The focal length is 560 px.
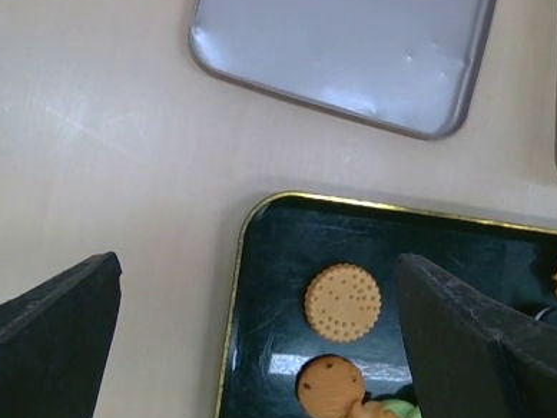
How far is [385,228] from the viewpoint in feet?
1.183

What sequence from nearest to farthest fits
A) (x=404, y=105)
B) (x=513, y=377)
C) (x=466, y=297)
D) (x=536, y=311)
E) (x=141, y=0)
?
(x=513, y=377), (x=466, y=297), (x=141, y=0), (x=404, y=105), (x=536, y=311)

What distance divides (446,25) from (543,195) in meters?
0.136

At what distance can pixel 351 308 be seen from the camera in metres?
0.344

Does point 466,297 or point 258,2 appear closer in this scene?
point 466,297

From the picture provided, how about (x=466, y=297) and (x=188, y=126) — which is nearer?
(x=466, y=297)

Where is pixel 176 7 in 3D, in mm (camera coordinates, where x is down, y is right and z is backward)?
(-118, -60, -328)

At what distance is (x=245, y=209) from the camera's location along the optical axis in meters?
0.342

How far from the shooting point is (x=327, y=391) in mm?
346

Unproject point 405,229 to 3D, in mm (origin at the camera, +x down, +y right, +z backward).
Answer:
(13, 83, -363)

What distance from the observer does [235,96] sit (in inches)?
13.30

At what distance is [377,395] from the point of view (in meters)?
0.362

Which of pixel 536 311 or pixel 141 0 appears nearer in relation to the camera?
pixel 141 0

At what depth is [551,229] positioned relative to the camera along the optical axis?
36.5cm

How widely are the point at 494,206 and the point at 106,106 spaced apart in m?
0.259

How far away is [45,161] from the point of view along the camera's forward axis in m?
0.315

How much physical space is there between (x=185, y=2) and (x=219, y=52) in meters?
0.035

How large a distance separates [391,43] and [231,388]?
238mm

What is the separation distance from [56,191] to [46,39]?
8.5 cm

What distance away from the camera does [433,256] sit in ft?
1.208

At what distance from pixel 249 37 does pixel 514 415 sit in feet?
0.968

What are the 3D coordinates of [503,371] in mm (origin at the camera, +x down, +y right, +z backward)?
(23, 32, -79)

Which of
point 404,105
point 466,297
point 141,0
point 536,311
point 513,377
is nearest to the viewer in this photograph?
point 513,377
